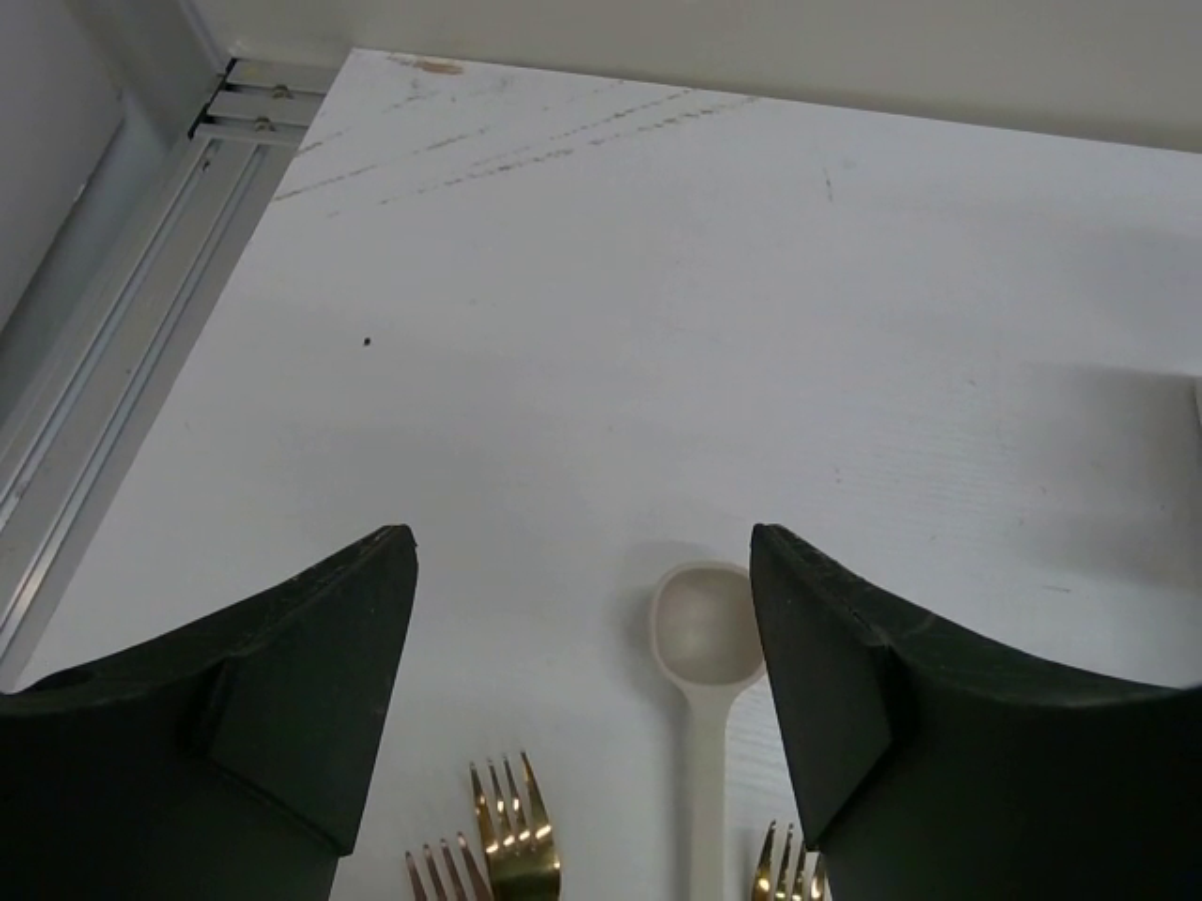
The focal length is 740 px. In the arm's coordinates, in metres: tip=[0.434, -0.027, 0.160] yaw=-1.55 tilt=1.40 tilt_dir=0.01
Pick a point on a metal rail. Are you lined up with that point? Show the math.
Metal rail: at (113, 357)
Where the gripper would land if lowered vertically: (588, 693)
Gap right in the picture ~ -0.239 m
Gap up in the picture ~ 0.167 m
Picture right, in the arm's axes = (cos(yaw), sin(yaw)) = (cos(-1.55), sin(-1.55)) = (0.021, -1.000)
Picture up, in the arm's axes = (-sin(yaw), cos(yaw)) = (1.000, 0.021)
Move = gap right * picture right + gap up * picture up = -0.239 * (0.021, -1.000) + 0.167 * (1.000, 0.021) = (0.162, 0.243) m
New position = tip + move = (0.434, -0.027) + (0.162, 0.243) = (0.596, 0.216) m
Length of the move = sqrt(0.162**2 + 0.243**2) = 0.292 m
Lined up (within 0.02 m)? 0.292 >= 0.02, so no
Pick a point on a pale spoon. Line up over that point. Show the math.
Pale spoon: at (707, 629)
Where the gripper would land if lowered vertically: (588, 693)
Gap right in the picture ~ 0.044 m
Gap up in the picture ~ 0.020 m
Picture right, in the arm's axes = (cos(yaw), sin(yaw)) = (cos(-1.55), sin(-1.55)) = (0.021, -1.000)
Picture up, in the arm's axes = (-sin(yaw), cos(yaw)) = (1.000, 0.021)
Move = gap right * picture right + gap up * picture up = 0.044 * (0.021, -1.000) + 0.020 * (1.000, 0.021) = (0.021, -0.044) m
New position = tip + move = (0.434, -0.027) + (0.021, -0.044) = (0.455, -0.071) m
Length of the move = sqrt(0.021**2 + (-0.044)**2) = 0.049 m
Lined up to begin with (within 0.02 m)? 0.049 >= 0.02, so no
